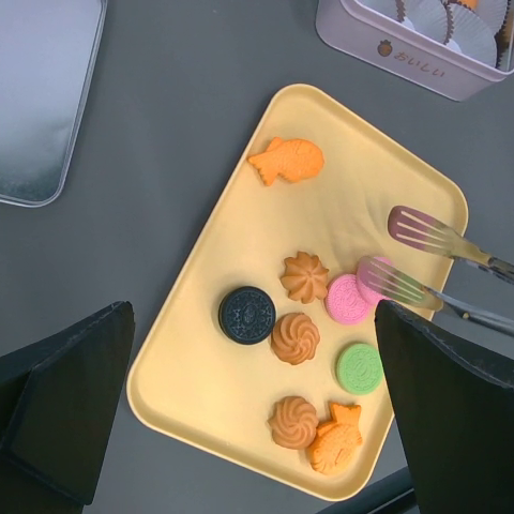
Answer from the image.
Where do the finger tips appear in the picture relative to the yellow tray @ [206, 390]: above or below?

above

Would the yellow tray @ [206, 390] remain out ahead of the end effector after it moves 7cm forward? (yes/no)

no

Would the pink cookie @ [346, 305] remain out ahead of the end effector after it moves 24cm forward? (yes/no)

no

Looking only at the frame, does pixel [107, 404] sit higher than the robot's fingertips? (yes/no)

no

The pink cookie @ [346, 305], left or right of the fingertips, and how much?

right 80mm

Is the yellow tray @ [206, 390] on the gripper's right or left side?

left

